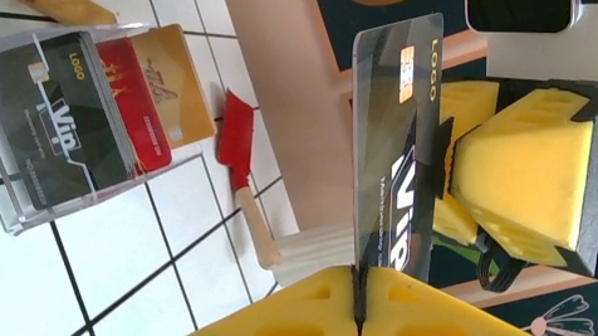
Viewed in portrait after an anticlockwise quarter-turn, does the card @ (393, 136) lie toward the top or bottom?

top

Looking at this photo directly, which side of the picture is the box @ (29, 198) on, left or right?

left

